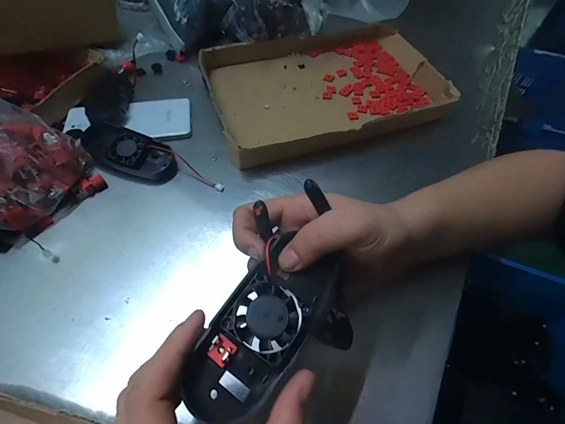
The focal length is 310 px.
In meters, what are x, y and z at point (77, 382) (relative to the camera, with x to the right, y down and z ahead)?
(-0.160, 0.133, 0.239)

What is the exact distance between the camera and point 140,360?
252mm

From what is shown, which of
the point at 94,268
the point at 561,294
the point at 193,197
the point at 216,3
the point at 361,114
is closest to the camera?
the point at 94,268

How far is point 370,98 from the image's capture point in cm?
44.7

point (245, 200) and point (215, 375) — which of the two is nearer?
point (215, 375)

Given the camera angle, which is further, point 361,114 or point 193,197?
point 361,114

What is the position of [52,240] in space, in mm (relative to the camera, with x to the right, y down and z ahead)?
(-243, 30, 323)

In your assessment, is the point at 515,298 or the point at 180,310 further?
the point at 515,298

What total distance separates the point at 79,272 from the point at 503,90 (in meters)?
0.627

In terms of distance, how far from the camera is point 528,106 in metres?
1.320

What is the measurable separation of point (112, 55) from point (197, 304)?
42.3 cm

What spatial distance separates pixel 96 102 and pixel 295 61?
0.303 meters

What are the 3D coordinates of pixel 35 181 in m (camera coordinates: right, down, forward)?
(-0.254, -0.032, 0.314)

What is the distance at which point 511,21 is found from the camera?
625mm

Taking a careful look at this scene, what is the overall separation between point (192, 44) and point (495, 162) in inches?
18.58

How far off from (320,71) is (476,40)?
0.852m

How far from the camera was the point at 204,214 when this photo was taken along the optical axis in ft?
1.113

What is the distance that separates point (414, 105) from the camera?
439mm

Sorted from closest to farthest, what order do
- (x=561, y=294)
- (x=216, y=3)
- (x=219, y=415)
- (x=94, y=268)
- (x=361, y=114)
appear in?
(x=219, y=415), (x=94, y=268), (x=361, y=114), (x=216, y=3), (x=561, y=294)

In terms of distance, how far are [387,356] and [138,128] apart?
41.7 centimetres

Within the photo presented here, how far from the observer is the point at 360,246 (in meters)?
0.193

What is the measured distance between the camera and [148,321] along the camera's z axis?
0.901 feet

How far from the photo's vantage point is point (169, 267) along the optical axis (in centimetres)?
30.5
